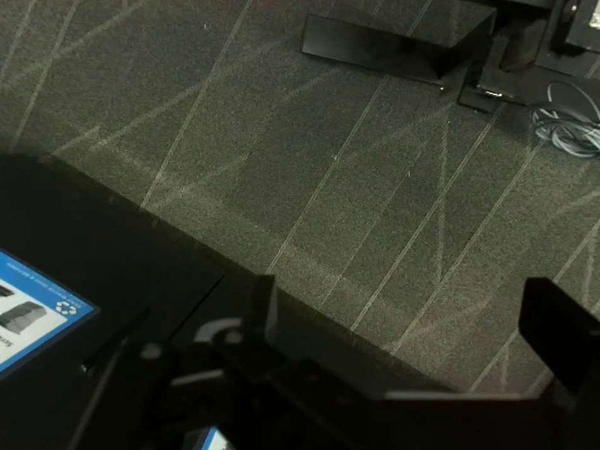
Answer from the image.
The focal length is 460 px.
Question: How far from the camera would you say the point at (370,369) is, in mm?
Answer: 890 millimetres or so.

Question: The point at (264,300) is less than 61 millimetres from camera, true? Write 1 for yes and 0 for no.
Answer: 0

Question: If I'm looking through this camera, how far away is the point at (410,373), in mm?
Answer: Looks like 993 millimetres.

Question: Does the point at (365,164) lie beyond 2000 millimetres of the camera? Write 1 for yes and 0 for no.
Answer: 0

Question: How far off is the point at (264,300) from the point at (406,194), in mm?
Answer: roughly 862 millimetres

